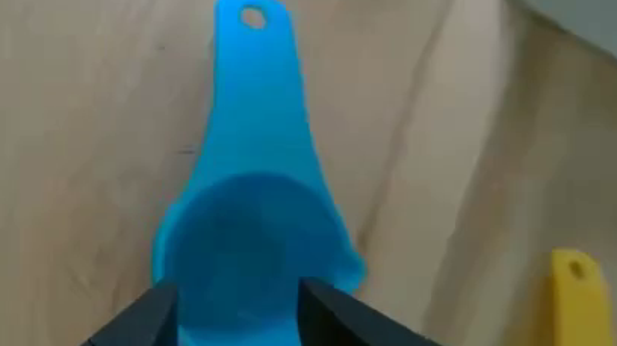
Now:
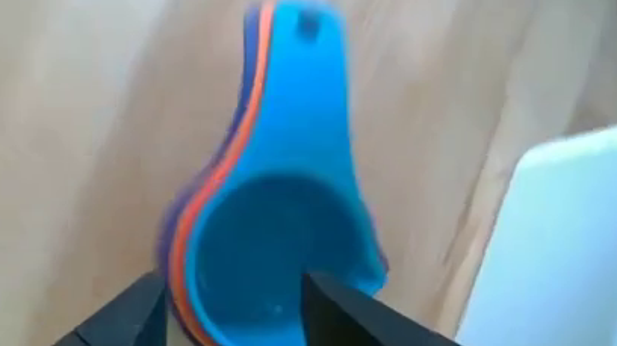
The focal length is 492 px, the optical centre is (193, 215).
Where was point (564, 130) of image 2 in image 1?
out of view
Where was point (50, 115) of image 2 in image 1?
out of view
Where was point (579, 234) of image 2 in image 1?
out of view
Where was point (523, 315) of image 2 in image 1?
out of view
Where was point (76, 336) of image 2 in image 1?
on the gripper
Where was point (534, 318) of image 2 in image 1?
out of view
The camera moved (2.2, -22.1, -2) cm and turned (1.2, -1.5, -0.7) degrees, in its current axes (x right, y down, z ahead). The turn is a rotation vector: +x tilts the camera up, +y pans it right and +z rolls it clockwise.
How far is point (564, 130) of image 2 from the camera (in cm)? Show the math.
In image 1: out of view, so can't triangulate
Depth by eye ~ 27.7 cm
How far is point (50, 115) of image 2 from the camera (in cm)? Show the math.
In image 1: out of view, so can't triangulate
Depth by eye ~ 21.7 cm
